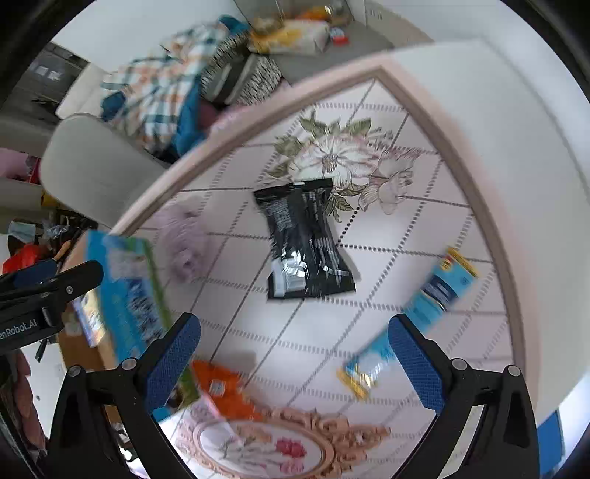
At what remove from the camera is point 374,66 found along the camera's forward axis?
217mm

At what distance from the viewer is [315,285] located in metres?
0.215

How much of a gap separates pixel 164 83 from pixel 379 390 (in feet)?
3.123

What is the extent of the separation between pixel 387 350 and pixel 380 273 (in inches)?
2.98

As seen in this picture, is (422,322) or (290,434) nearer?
(422,322)

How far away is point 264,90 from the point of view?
635 mm

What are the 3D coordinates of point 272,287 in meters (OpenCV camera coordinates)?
(-0.021, 0.038, 0.229)

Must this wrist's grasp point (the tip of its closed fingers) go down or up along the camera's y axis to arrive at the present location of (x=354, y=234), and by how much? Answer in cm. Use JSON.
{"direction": "up", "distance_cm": 5.3}

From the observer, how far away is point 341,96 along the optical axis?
0.229 m

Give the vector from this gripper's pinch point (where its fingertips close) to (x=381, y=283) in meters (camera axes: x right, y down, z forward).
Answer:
(0.086, -0.003, 0.083)

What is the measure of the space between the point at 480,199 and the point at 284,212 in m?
0.218

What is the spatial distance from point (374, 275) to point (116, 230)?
1.369ft

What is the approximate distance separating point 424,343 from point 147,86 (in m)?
0.955

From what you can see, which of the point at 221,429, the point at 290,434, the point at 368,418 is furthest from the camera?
the point at 221,429

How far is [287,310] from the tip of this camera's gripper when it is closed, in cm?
11.0

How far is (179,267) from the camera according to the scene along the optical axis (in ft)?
0.744

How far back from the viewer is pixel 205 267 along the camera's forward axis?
0.265 m

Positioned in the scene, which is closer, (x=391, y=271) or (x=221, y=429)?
(x=391, y=271)

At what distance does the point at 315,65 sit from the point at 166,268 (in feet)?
2.331

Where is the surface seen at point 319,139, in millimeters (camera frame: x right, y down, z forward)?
(30, -125, 234)

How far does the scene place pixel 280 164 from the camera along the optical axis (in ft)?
0.804

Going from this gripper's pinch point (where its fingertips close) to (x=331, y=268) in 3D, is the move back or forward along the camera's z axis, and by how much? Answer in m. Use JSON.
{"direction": "forward", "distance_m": 0.081}

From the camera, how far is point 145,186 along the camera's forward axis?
0.682 m

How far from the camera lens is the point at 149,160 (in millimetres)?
588

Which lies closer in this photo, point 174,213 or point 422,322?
point 422,322

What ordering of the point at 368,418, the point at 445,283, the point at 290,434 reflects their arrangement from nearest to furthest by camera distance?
the point at 445,283, the point at 368,418, the point at 290,434

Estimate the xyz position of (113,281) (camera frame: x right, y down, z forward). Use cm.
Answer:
(-21.2, 3.7, 20.5)
